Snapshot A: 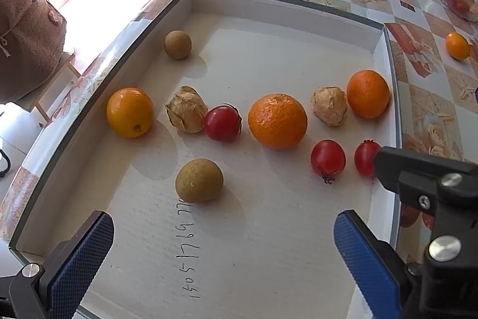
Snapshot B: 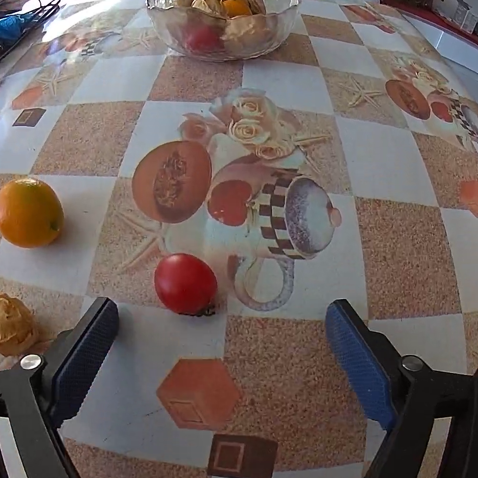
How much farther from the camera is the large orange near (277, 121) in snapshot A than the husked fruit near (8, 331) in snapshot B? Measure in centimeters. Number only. 6.1
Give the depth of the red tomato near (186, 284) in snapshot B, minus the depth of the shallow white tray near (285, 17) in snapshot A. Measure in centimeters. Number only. -13.7
